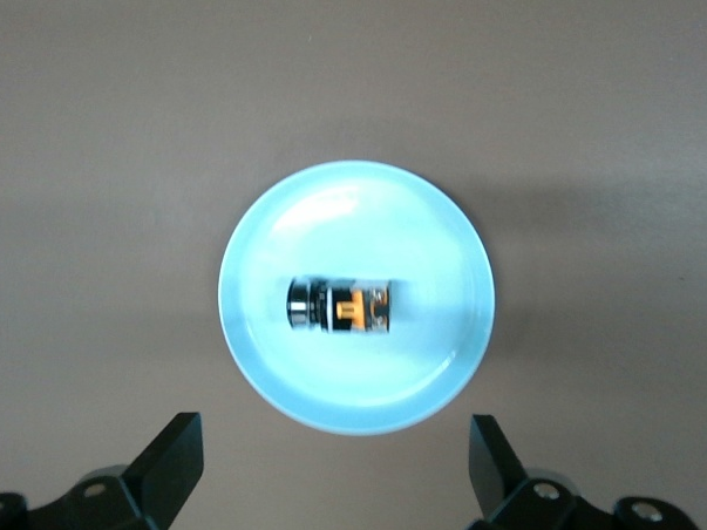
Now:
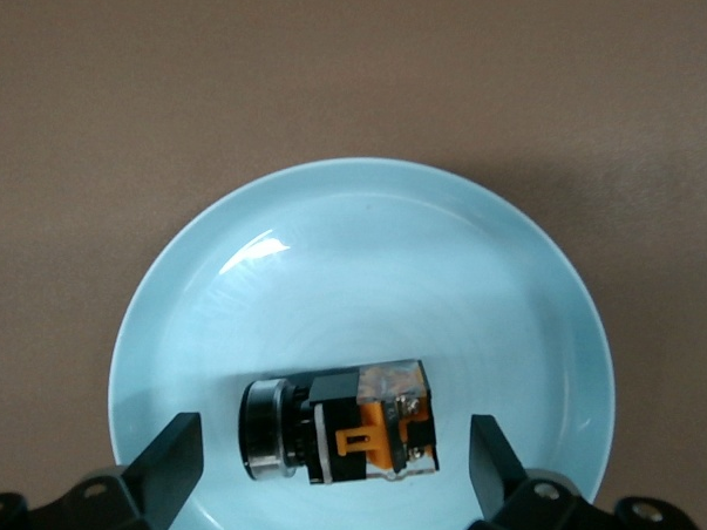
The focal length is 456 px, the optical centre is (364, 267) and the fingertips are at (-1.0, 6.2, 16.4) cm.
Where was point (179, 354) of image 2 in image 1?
[258, 261]
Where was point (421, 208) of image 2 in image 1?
[405, 197]
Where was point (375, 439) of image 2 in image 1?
[357, 310]
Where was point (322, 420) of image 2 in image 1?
[331, 297]
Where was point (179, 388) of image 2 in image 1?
[256, 280]
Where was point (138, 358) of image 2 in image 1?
[236, 259]
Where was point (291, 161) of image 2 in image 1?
[333, 158]
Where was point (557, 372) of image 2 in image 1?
[469, 298]
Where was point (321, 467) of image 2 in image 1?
[327, 321]
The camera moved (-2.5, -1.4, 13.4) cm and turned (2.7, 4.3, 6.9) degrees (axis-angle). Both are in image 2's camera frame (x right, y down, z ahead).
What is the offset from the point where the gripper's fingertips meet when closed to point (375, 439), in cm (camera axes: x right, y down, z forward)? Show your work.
Match in image 1: (357, 310)
Lens distortion: small
Corrected for the turn = (357, 310) rotated by (-2.7, -4.3, -6.9) degrees = (329, 335)
Parallax in y = 335 - 439 = -104 px
Pixels from centre = 335 - 267 = 68 px
Depth = (focal length * move down - pixels from centre * move ahead) / parallax = (456 * (-1.4) - 68 * 13.4) / (-104) = (-638.4 - 911.2) / (-104) = -1549.6 / (-104) = 14.9 cm
Right of the camera = (x - centre x) * depth / focal length = (375 - 364) * 14.9 / 456 = 0.4 cm
Down from the camera = (y - centre y) * depth / focal length = (439 - 267) * 14.9 / 456 = 5.6 cm
Offset = (right, down, depth) - fingertips = (0.4, 5.6, 14.9) - (-1.0, 6.2, 16.4) = (1.4, -0.6, -1.5) cm
Is that point where the fingertips would close? yes
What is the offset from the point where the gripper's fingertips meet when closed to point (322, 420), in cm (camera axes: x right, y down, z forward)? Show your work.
Match in image 1: (331, 297)
Lens distortion: small
Corrected for the turn = (331, 297) rotated by (-2.7, -4.3, -6.9) degrees = (301, 325)
Parallax in y = 325 - 420 = -95 px
Pixels from centre = 325 - 267 = 58 px
Depth = (focal length * move down - pixels from centre * move ahead) / parallax = (456 * (-1.4) - 58 * 13.4) / (-95) = (-638.4 - 777.2) / (-95) = -1415.6 / (-95) = 14.9 cm
Right of the camera = (x - centre x) * depth / focal length = (322 - 364) * 14.9 / 456 = -1.4 cm
Down from the camera = (y - centre y) * depth / focal length = (420 - 267) * 14.9 / 456 = 5.0 cm
Offset = (right, down, depth) - fingertips = (-1.4, 5.0, 14.9) - (-1.0, 6.2, 16.4) = (-0.4, -1.2, -1.5) cm
Is that point where the fingertips would close? maybe
